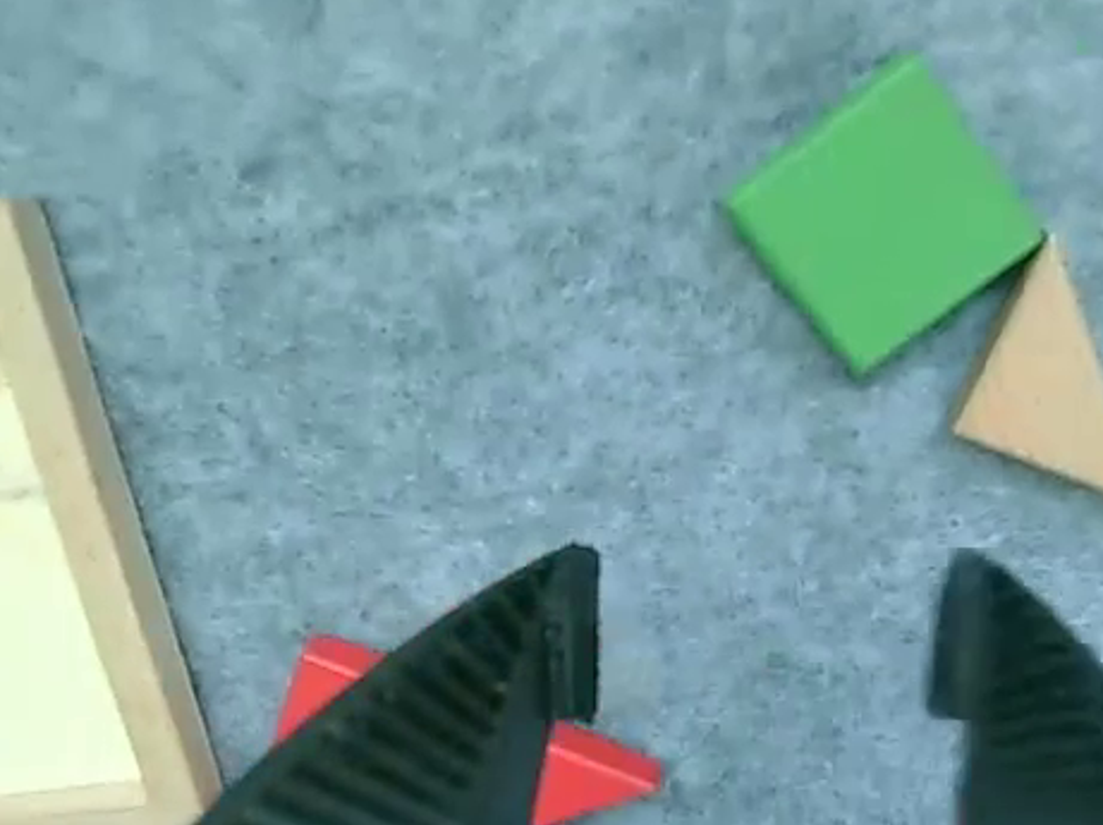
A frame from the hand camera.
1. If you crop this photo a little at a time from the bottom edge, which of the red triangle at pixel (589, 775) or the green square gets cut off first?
the red triangle
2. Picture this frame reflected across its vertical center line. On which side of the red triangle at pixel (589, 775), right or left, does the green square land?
left
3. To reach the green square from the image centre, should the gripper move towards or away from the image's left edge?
away from
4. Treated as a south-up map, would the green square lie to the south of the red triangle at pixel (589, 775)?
yes
